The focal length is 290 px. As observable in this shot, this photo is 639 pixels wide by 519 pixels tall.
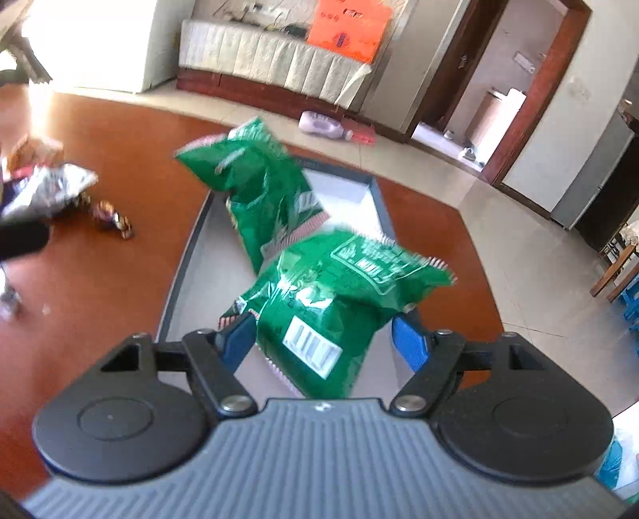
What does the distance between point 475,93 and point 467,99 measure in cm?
13.6

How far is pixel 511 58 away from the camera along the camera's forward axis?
2.51m

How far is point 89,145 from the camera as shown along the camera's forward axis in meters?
0.29

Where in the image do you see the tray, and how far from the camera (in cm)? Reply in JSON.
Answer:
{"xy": [180, 280], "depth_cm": 19.8}

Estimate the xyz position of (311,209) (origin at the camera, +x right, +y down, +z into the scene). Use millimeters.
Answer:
(-13, -31, 259)

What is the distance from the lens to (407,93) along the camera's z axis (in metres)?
1.91

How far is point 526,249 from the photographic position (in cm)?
169.0

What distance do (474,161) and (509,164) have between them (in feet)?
1.95

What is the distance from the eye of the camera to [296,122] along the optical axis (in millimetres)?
1745

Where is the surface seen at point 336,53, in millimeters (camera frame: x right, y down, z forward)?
(57, -1087, 1438)

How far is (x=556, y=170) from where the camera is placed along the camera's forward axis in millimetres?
2188

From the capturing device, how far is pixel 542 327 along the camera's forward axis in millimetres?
1130

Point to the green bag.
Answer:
(340, 308)

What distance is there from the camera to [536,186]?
91.81 inches

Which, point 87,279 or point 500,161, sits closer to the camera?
point 87,279

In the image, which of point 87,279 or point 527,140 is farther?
point 527,140

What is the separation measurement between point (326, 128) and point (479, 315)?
1530 millimetres

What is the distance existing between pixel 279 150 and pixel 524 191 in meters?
2.94

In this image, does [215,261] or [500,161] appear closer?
[215,261]
